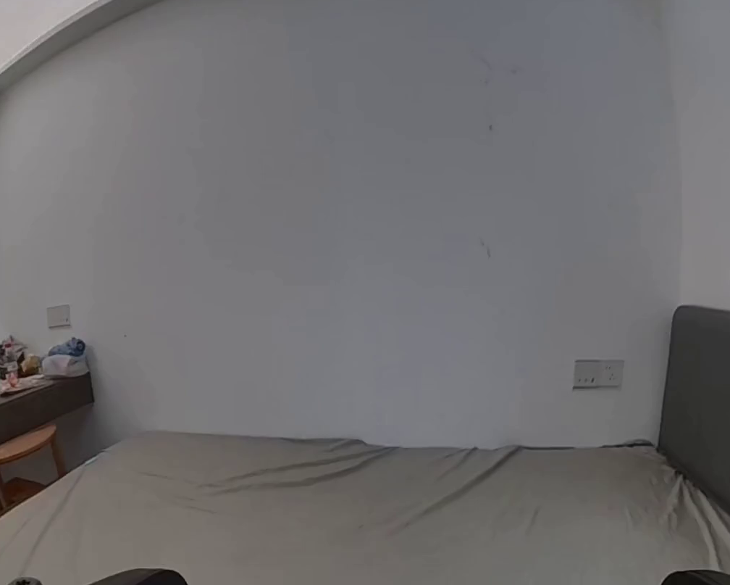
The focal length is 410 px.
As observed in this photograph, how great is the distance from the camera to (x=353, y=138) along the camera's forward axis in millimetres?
1322

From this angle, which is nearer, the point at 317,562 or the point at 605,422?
the point at 317,562

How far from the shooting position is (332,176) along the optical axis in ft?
4.397

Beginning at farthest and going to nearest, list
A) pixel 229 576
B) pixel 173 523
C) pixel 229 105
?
pixel 229 105 → pixel 173 523 → pixel 229 576

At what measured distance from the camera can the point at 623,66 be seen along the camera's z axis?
3.704 feet

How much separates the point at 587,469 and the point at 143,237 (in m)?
1.767

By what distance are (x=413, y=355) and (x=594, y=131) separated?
963 mm

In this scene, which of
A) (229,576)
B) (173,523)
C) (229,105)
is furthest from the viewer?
(229,105)

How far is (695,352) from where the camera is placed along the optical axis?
0.938 m

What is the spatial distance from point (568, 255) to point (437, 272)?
16.59 inches

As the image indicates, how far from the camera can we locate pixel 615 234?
1166mm

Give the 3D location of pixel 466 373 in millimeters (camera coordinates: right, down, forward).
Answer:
(326, 257, 1274)

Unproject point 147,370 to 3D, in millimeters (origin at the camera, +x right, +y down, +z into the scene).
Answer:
(-881, 270, 1506)

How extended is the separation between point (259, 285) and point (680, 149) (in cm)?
152.7

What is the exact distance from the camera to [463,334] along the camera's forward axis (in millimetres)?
1274

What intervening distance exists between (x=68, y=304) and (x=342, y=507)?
60.20 inches

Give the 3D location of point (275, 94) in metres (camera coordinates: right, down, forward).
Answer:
(-0.327, -0.707, 1.367)

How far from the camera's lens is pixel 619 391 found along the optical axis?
3.846ft

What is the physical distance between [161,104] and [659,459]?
7.313 feet

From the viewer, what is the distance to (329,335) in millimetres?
1357

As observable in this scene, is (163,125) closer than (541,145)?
No

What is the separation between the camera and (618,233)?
1.164m

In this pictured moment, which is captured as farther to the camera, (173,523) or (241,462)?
(241,462)
